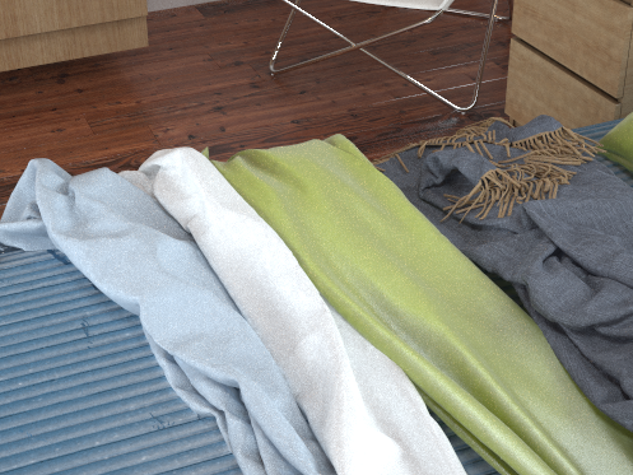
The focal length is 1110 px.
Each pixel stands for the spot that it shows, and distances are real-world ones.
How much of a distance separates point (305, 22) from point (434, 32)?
425mm

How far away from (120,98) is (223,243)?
144 centimetres

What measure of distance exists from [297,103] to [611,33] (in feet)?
3.09

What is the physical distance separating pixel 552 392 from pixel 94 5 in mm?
1918

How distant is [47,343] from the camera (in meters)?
1.72

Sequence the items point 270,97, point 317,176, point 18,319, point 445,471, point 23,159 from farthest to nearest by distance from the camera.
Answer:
point 270,97 > point 23,159 > point 317,176 > point 18,319 > point 445,471

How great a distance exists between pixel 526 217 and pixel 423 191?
0.28 m

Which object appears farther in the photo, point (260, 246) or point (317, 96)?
point (317, 96)

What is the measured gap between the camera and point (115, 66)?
3.32m

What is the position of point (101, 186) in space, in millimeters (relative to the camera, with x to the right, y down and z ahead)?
(-381, -90, 1943)

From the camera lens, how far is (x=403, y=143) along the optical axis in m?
2.90

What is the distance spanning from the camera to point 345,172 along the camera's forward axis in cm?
201

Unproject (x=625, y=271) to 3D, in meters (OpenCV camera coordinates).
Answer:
(0.44, 0.05, 1.64)

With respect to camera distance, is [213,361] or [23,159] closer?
[213,361]

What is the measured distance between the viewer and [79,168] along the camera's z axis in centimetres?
279

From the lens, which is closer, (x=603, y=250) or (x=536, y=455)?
(x=536, y=455)

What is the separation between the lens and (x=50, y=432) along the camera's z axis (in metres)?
1.56

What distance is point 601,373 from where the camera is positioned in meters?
1.55

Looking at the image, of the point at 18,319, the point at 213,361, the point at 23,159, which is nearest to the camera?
the point at 213,361

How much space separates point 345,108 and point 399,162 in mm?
885

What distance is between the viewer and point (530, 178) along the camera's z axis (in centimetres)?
196

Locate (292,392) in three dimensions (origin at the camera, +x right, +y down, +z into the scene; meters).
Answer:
(-0.04, 0.22, 1.60)

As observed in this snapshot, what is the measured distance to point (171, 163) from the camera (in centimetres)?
201
